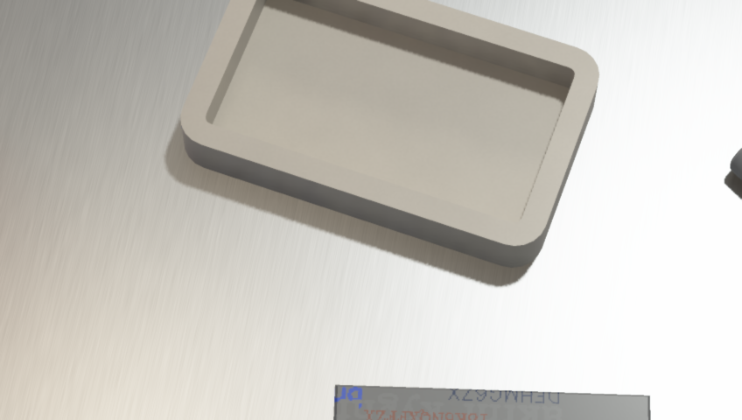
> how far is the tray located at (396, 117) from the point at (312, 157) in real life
The distance separating the point at (312, 157) and the tray located at (396, 117) is roughly 0.033 meters.
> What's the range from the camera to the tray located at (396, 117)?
From the lens, the tray located at (396, 117) is about 0.726 meters away.
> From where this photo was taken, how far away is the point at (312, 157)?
The image puts the point at (312, 157) at a depth of 0.707 meters.
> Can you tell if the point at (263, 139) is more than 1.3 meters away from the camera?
No
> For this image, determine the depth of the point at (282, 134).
The point at (282, 134) appears at a camera distance of 0.724 meters.
